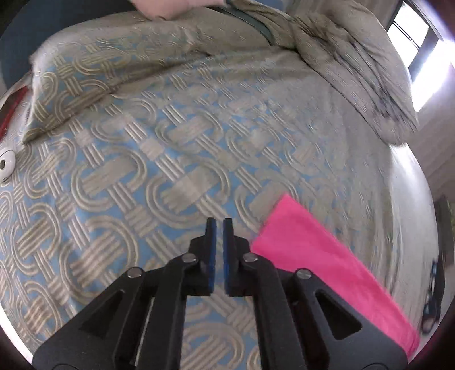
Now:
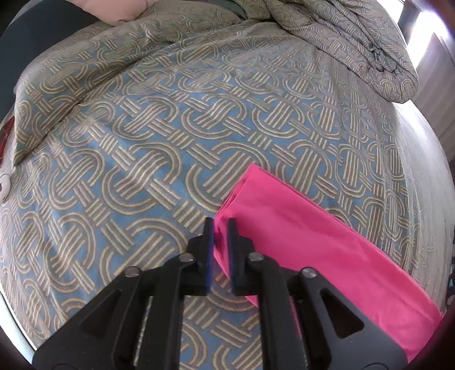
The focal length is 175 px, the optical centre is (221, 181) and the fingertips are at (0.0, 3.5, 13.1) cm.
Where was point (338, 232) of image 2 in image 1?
[342, 255]
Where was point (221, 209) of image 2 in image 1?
[263, 232]
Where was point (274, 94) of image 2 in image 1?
[301, 132]
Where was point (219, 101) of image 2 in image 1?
[259, 131]
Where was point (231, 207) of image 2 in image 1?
[270, 231]
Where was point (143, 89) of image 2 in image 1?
[185, 98]
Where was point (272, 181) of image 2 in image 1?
[301, 211]
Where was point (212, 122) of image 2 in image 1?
[253, 149]
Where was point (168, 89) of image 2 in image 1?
[210, 105]
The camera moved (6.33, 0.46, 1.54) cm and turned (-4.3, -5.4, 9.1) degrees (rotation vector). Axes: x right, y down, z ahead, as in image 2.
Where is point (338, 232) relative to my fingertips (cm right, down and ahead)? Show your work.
Match in image 1: (342, 255)
Lens distortion: too large to triangulate
Estimated depth ~ 14.0 cm
Right of the camera ~ 11.6 cm
Down from the camera ~ 5.0 cm
From the fingertips = (right, down, depth) - fingertips = (11.6, 5.0, 14.0) - (0.0, 3.5, 13.1) = (11.6, 1.5, 0.9) cm
Would the fingertips close on that exact spot? no
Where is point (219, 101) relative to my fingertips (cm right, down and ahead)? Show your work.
Match in image 1: (259, 131)
Lens distortion: small
Without the rotation = (259, 131) rotated by (4.3, 5.4, -9.1) degrees = (268, 108)
Parallax in x = 268 - 219 = 49 px
Pixels from centre = 268 - 221 = 47 px
Depth = (focal length * move right - pixels from centre * move ahead) / parallax = (175 * 6.33 - 47 * 1.54) / 49 = (1107.75 - 72.38) / 49 = 1035.37 / 49 = 21.1 cm
Right of the camera ~ -0.2 cm
Down from the camera ~ -10.4 cm
From the fingertips = (right, down, depth) - fingertips = (-0.2, -10.4, 21.1) - (0.0, 3.5, 13.1) = (-0.2, -13.9, 8.0) cm
Would the fingertips close on that exact spot? no
